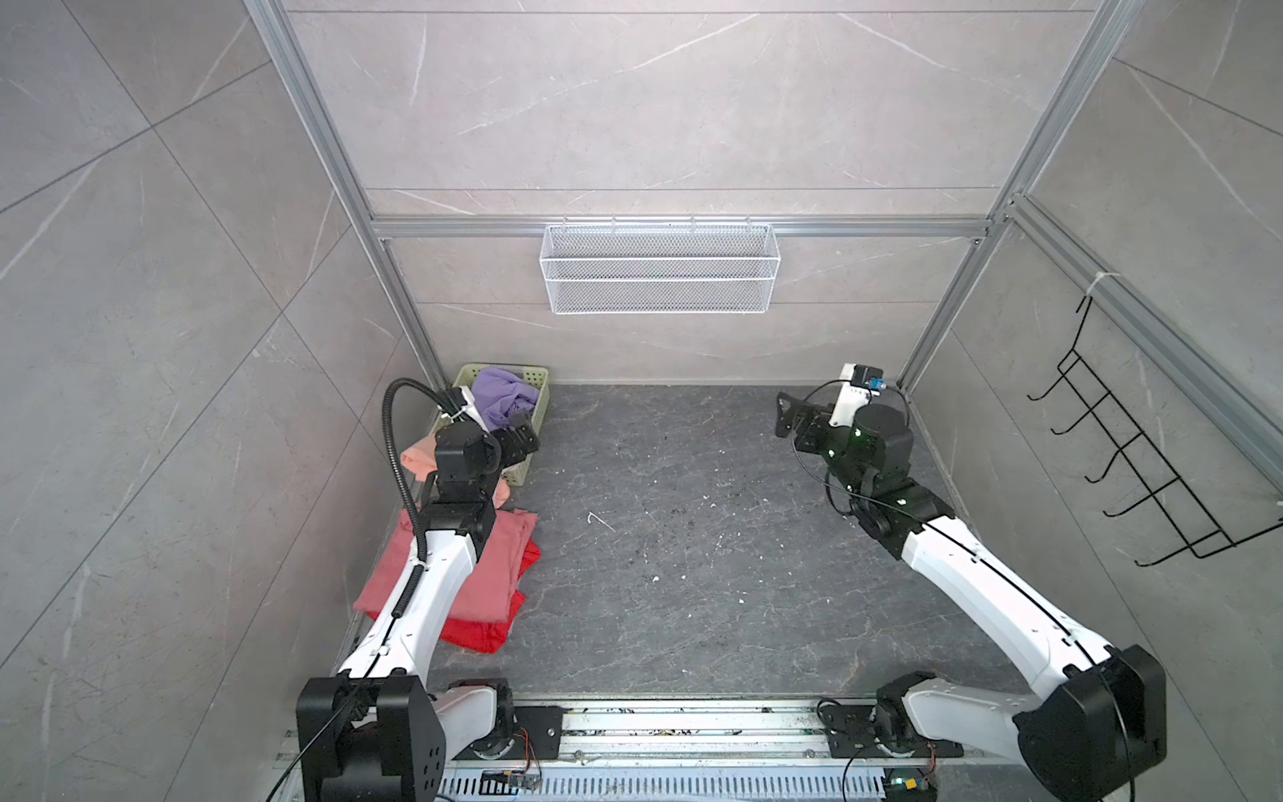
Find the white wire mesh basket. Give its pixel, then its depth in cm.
(589, 275), 95.3 cm
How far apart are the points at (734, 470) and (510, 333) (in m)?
0.607
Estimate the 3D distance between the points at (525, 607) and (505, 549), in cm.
11.0
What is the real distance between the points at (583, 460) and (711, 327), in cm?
42.9
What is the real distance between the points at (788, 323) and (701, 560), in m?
0.564
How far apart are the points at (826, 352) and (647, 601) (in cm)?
73.2
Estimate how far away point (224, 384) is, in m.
0.640
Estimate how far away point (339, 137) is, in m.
0.822
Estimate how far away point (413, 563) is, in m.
0.526
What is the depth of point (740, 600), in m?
0.888
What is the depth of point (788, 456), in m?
1.092
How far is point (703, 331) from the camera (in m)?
1.148
